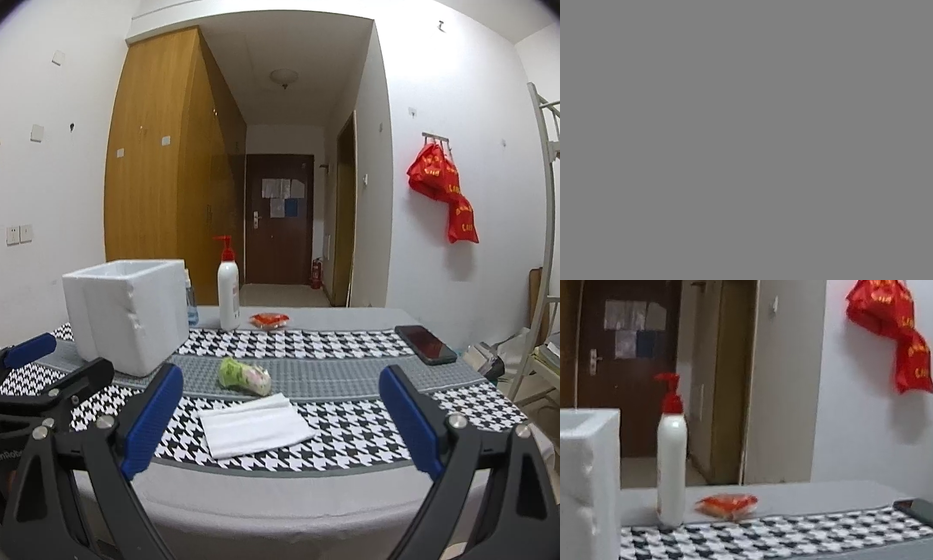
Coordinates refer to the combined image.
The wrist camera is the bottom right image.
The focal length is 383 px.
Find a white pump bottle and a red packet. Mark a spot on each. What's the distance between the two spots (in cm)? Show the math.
White pump bottle: pixel (671, 468), depth ≈ 48.7 cm
Red packet: pixel (727, 505), depth ≈ 54.6 cm
Gap in the image plane ≈ 8.8 cm
Depth gap = 54.6 − 48.7 = 5.9 cm
Total distance = √(gap in the image plane² + depth gap²) = √(8.8² + 5.9²) = 10.6 cm
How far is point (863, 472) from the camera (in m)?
1.703
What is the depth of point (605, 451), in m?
0.308
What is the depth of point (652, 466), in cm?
367.8
